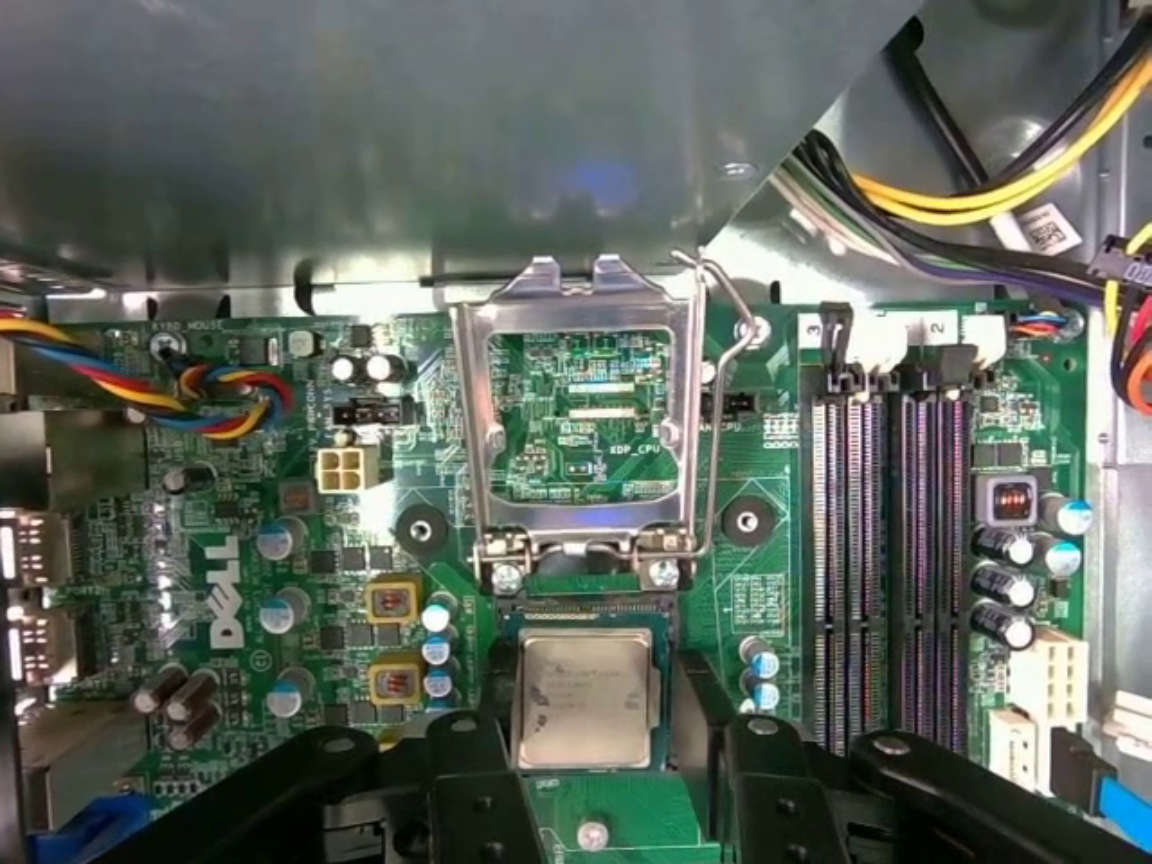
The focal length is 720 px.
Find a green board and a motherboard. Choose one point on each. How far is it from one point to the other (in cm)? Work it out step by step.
Green board: pixel (146, 567), depth ≈ 16.4 cm
Motherboard: pixel (314, 571), depth ≈ 16.4 cm
Difference in the image plane ≈ 3.9 cm
Depth difference = 16.4 − 16.4 = 0.0 cm
Total distance = √(difference in the image plane² + depth difference²) = √(3.9² + 0.0²) = 3.9 cm
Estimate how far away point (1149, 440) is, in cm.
17.0
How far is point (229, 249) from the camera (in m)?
0.130
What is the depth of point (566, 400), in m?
0.163
